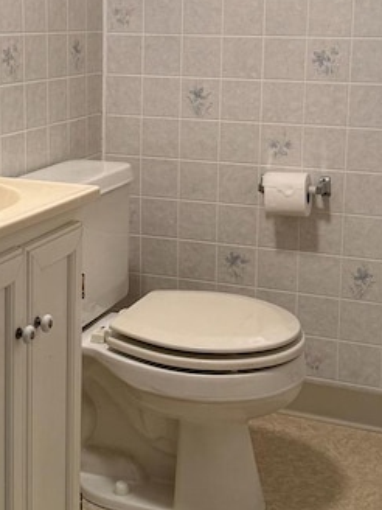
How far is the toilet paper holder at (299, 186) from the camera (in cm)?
264.3
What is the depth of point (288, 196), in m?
2.593
